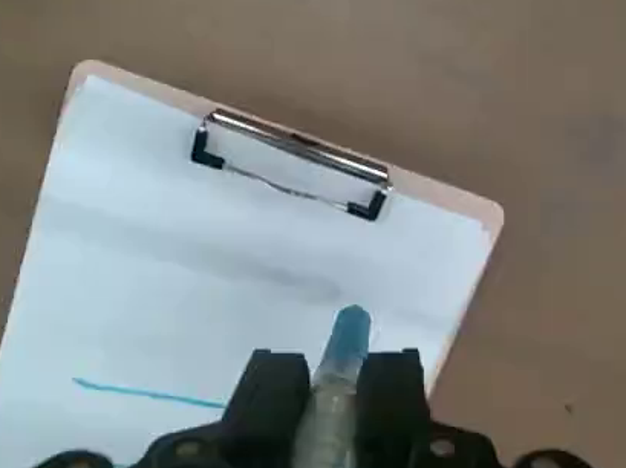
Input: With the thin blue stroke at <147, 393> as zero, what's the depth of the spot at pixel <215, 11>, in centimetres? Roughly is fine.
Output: approximately -5 centimeters
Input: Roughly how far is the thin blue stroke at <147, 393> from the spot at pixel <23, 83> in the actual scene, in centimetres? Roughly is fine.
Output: approximately 17 centimeters
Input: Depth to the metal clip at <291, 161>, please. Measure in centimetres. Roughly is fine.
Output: approximately 29 centimeters
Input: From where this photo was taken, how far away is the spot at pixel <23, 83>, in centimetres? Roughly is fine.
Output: approximately 29 centimeters
